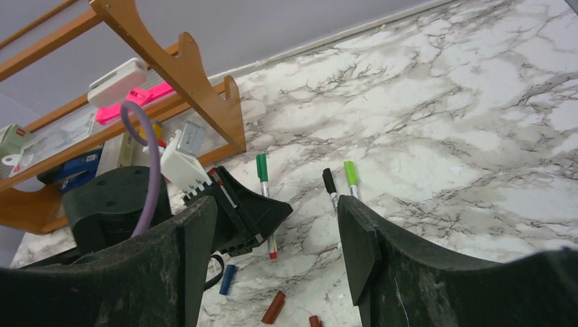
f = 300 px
(1) How far forward along the approach axis does the pen seen at (262, 157) sit relative to the gripper's fingertips?
Solution: Roughly 9.4 inches.
(2) Must the end effector translate rightward to align with the pen seen at (262, 157)? Write 1 for yes and 0 for no.
Solution: 0
(3) Q: how far are the fingertips from the green cap seen at (350, 168)?
Solution: Roughly 11.5 inches.
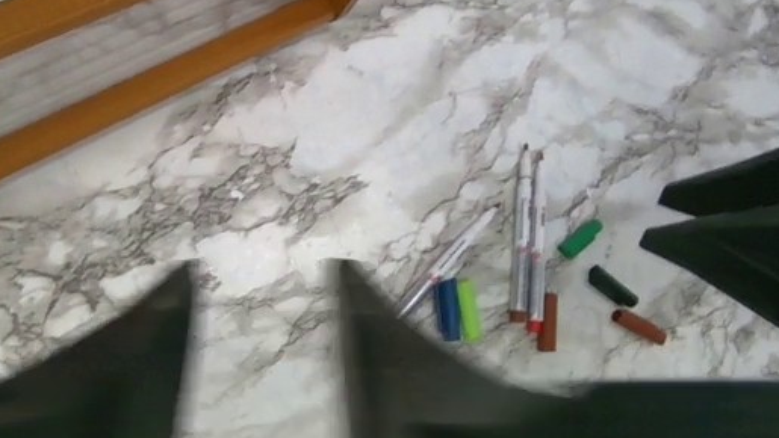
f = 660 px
(4) How far forward along the approach axis does the white pen seen at (443, 268) sit relative to the gripper's fingertips?
Solution: Roughly 6.3 inches.
(5) Must the end effector translate rightward to align with the white pen seen at (443, 268)? Write 1 for yes and 0 for no.
Solution: 1
